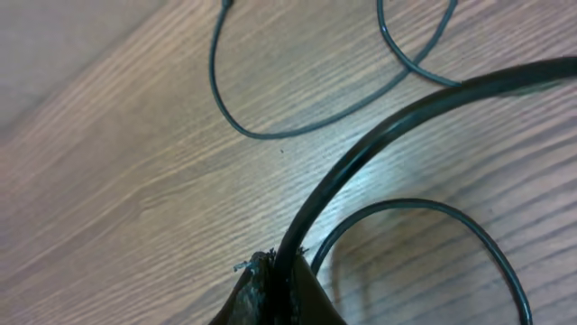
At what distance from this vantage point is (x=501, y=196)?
0.173 m

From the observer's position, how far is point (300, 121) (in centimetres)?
21.9

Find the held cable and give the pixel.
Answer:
[379,145]

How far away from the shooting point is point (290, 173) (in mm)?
216

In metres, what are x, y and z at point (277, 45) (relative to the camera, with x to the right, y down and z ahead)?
(-0.007, -0.092, 0.234)

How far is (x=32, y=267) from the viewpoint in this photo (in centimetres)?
28.8

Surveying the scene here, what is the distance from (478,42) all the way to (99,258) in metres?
0.345

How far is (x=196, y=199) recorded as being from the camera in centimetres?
23.9

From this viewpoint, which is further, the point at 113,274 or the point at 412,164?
the point at 113,274

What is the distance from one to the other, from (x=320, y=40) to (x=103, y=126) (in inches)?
8.70

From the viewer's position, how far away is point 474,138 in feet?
0.595

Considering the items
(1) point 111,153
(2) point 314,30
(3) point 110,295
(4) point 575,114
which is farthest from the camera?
(1) point 111,153

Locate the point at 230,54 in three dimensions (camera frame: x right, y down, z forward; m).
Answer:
(-0.047, -0.090, 0.247)

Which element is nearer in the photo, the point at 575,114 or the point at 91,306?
the point at 575,114

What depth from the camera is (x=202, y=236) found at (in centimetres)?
23.3

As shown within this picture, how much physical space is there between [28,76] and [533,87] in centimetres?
42.2

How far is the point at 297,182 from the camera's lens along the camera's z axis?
0.214 metres

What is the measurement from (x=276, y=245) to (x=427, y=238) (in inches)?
3.98
